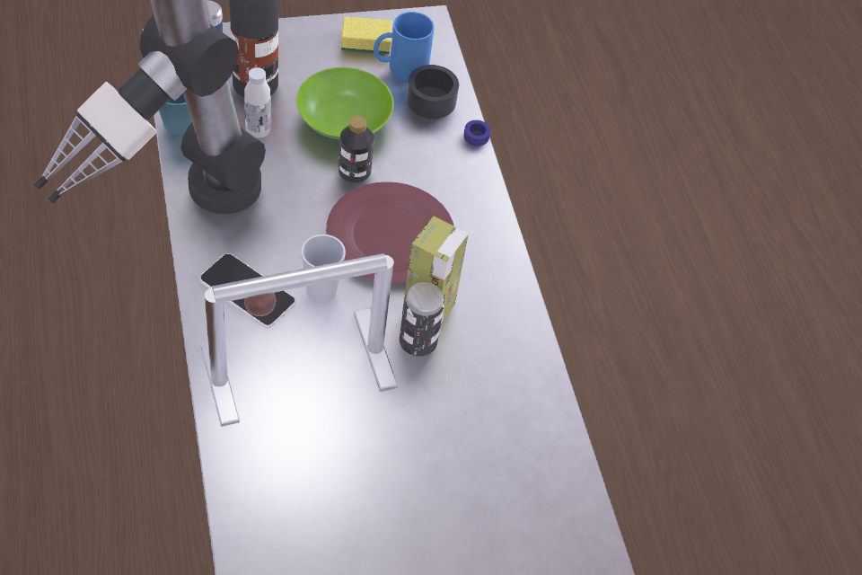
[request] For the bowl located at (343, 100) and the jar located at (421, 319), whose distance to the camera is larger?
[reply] The bowl
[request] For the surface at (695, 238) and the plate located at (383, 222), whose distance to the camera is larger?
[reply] The surface at (695, 238)
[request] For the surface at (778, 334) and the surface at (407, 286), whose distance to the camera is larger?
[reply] The surface at (778, 334)
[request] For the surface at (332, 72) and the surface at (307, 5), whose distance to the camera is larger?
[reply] The surface at (307, 5)
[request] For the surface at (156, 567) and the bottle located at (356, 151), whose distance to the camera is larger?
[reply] The surface at (156, 567)
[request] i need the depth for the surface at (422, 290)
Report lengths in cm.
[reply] Approx. 208 centimetres
